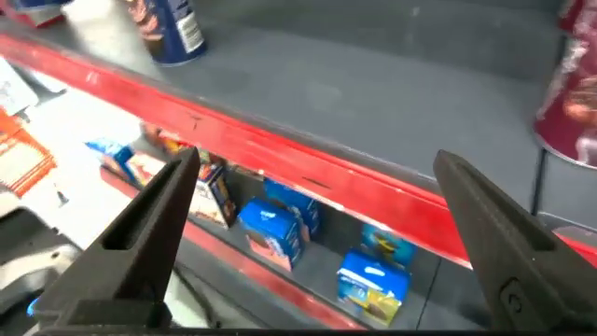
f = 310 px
Query: depth from camera for pixel 579,94
Result: 18.0 cm from the camera.
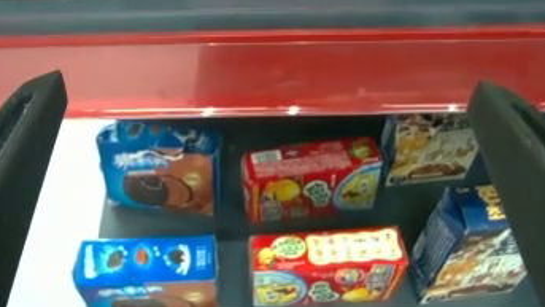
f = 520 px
Query: depth from camera for pixel 312,134
Result: 60.5 cm from the camera.
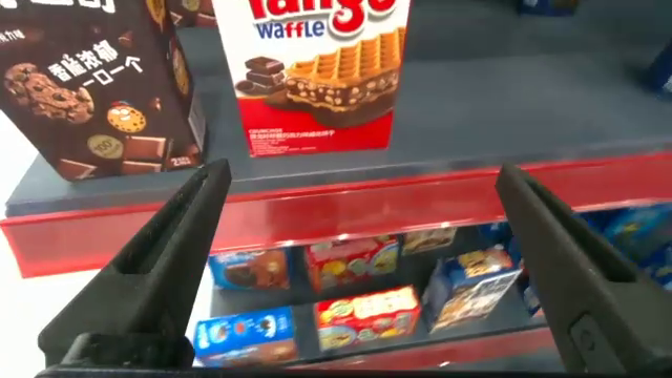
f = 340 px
Query: depth from camera for pixel 440,339
Result: 52.0 cm from the camera.
